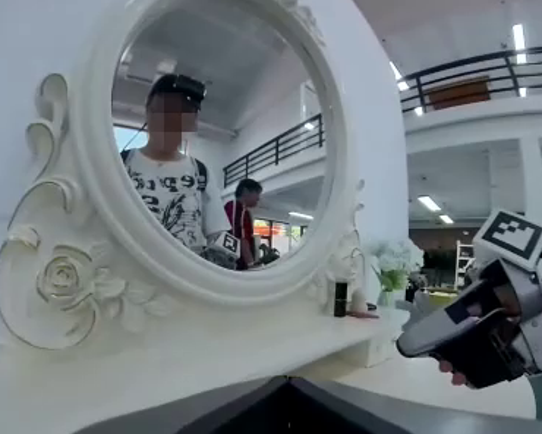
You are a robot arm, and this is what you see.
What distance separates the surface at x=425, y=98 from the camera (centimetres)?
Its depth is about 278.2 centimetres.
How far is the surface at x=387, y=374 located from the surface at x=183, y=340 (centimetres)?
They're about 36.8 centimetres apart.
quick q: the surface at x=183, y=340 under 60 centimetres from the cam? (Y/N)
Y.
